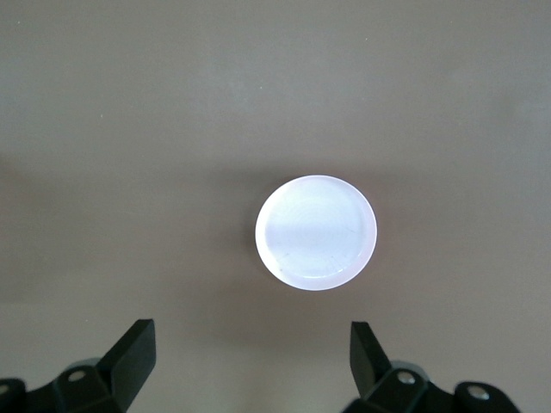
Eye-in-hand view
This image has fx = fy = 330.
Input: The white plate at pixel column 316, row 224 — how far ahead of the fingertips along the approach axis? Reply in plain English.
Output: In the pointing direction, the distance still to close between the jaws and the white plate at pixel column 316, row 224 is 35.8 centimeters.
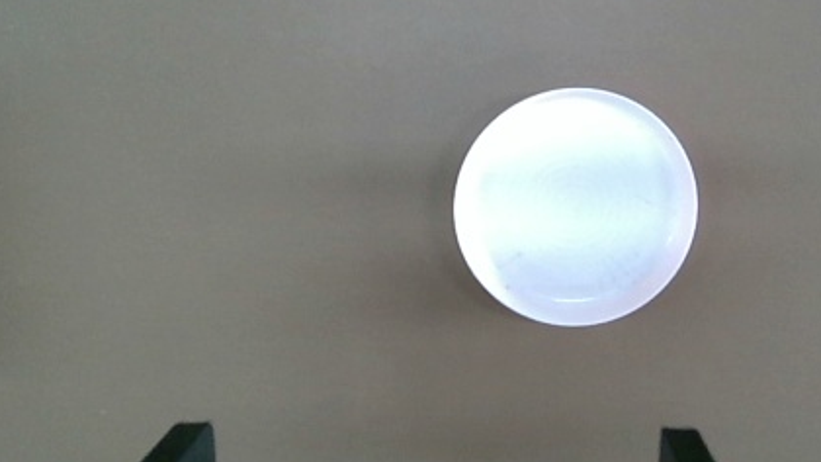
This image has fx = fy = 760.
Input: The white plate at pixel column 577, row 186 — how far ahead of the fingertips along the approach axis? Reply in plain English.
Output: In the pointing direction, the distance still to close between the jaws and the white plate at pixel column 577, row 186 is 42.6 centimeters.
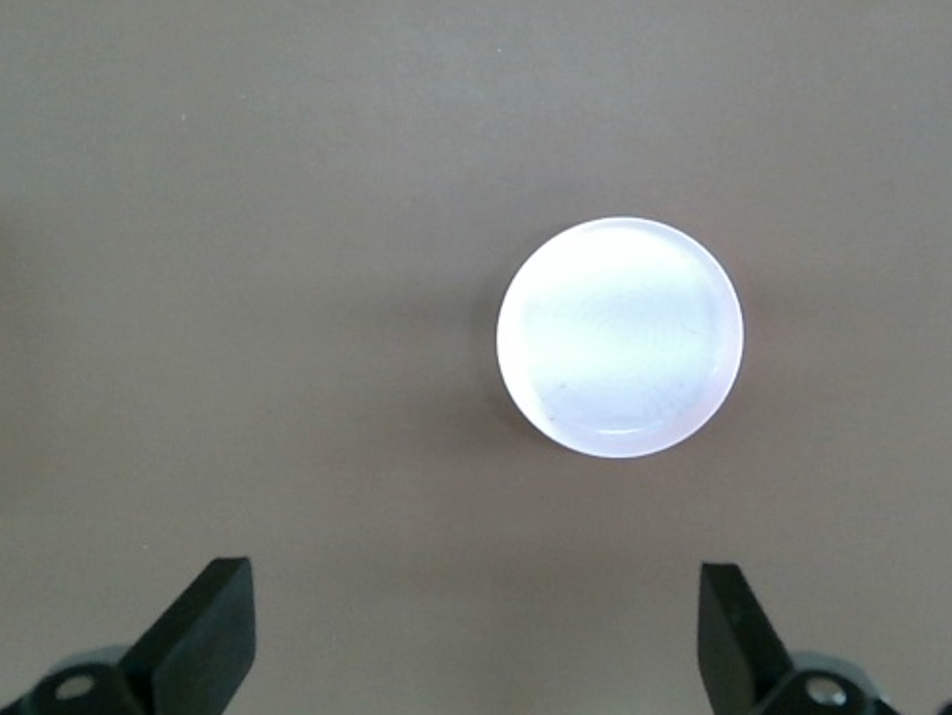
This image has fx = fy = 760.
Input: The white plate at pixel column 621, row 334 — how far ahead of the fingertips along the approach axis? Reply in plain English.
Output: In the pointing direction, the distance still to close between the jaws and the white plate at pixel column 621, row 334 is 42.4 centimeters.
